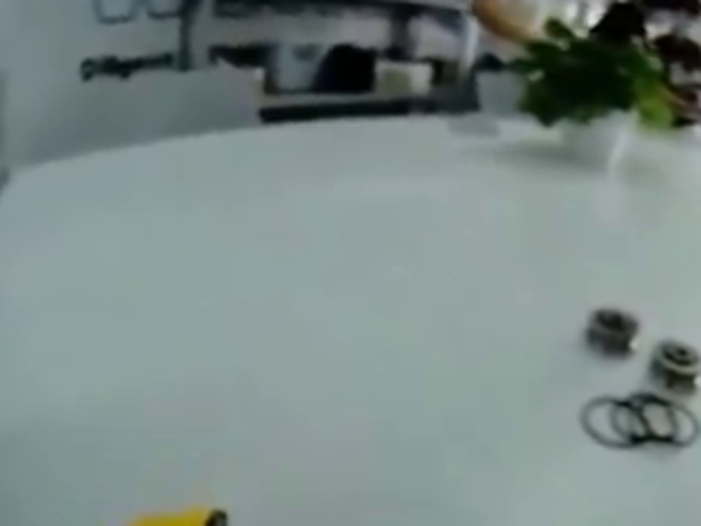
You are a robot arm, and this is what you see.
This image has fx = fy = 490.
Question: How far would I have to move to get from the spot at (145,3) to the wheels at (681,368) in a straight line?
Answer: 275 cm

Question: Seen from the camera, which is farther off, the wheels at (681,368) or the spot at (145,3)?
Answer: The spot at (145,3)

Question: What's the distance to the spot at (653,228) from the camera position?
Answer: 57 cm

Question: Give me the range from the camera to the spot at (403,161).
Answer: 85 cm

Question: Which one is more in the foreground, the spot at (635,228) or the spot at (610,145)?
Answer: The spot at (635,228)

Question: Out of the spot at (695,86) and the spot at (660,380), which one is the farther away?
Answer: The spot at (695,86)

